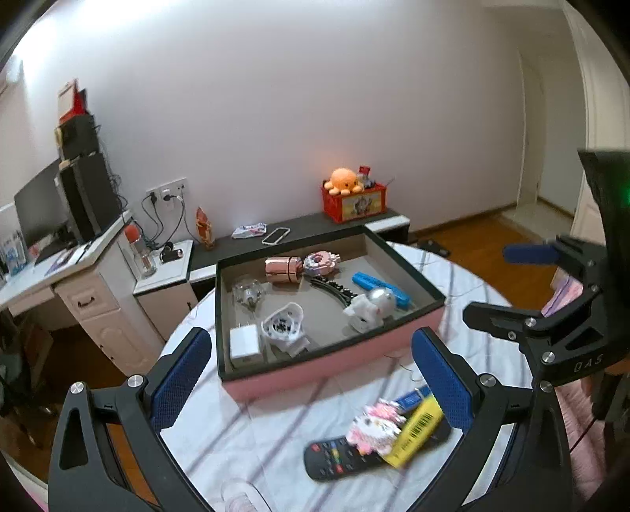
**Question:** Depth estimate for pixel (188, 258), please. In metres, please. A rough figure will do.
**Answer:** Pixel (188, 258) sits about 1.10m away.

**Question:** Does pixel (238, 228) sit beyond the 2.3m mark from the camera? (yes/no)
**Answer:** No

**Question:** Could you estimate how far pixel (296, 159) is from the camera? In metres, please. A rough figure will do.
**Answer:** 1.27m or so.

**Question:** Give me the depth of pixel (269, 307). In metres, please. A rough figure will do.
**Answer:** Estimated at 0.37m.

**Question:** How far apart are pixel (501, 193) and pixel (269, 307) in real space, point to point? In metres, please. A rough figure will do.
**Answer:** Around 2.93m.

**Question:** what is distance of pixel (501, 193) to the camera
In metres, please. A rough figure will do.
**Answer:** Pixel (501, 193) sits about 2.05m away.

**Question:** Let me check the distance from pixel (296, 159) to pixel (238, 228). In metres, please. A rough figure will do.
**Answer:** My estimate is 0.51m.

